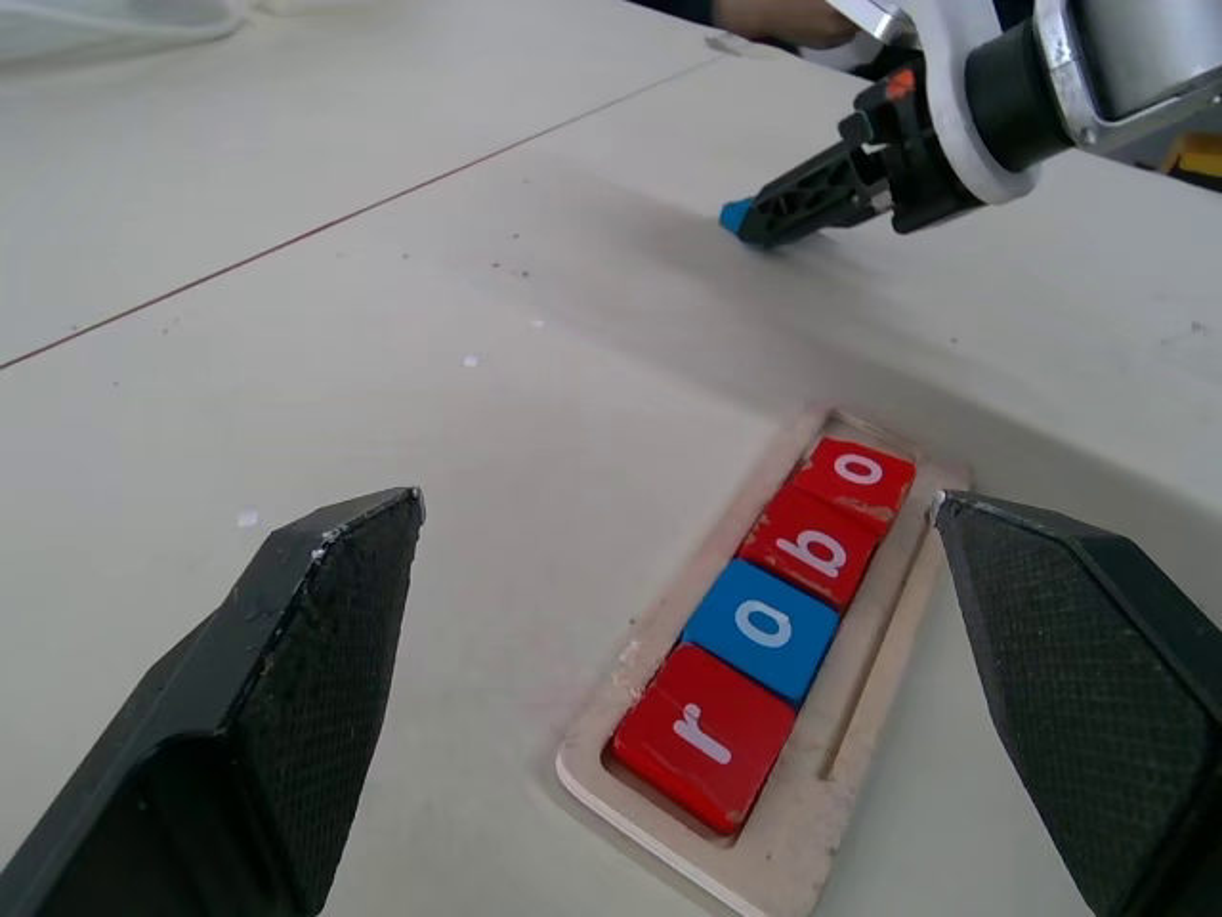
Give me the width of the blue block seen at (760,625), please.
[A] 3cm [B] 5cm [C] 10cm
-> [A] 3cm
